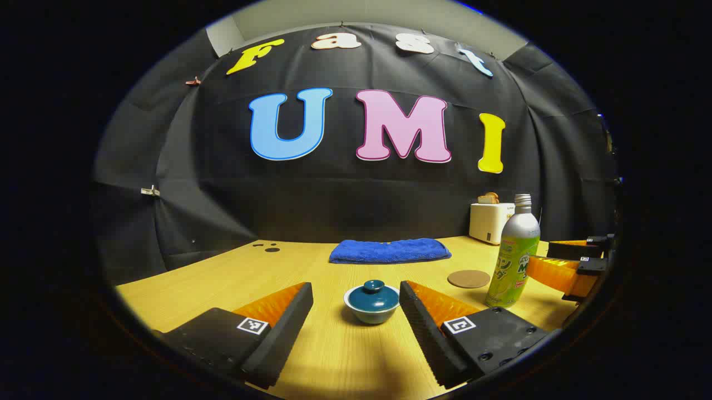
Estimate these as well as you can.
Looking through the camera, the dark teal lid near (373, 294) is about 21 cm away.
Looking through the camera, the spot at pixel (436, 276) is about 35 cm away.
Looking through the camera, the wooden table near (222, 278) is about 29 cm away.
